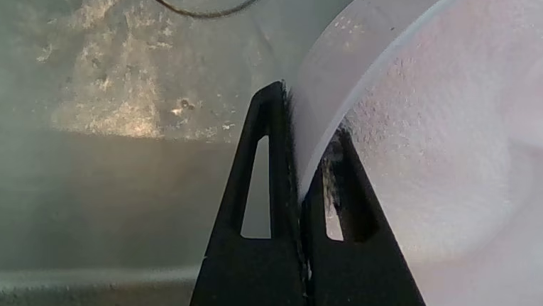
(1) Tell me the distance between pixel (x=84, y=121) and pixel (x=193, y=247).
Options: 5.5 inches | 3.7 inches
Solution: 5.5 inches
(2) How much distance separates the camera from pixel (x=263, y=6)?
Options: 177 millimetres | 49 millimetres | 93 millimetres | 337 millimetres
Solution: 337 millimetres
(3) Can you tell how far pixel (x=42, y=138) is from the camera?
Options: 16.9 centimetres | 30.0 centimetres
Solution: 30.0 centimetres
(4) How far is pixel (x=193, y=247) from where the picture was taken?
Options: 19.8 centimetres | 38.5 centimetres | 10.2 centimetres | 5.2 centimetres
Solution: 38.5 centimetres
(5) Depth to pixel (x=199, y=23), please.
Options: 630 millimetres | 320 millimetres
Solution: 320 millimetres
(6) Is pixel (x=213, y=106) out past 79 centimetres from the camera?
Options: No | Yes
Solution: No
